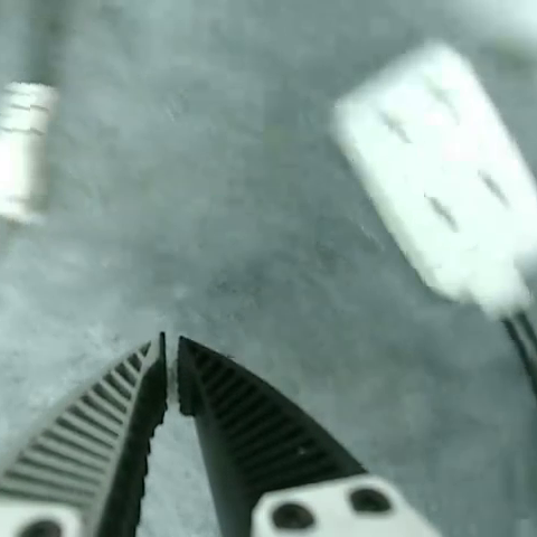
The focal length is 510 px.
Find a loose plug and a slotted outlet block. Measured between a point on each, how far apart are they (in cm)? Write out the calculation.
Loose plug: at (5, 168), depth ≈ 12.7 cm
Slotted outlet block: at (440, 180), depth ≈ 10.8 cm
Offset in the image plane ≈ 10.0 cm
Depth offset = 12.7 − 10.8 = 1.9 cm
Straight-line distance = √(offset in the image plane² + depth offset²) = √(10.0² + 1.9²) = 10.2 cm
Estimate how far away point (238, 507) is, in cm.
7.7
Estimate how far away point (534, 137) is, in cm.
12.0
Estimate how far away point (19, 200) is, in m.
0.128
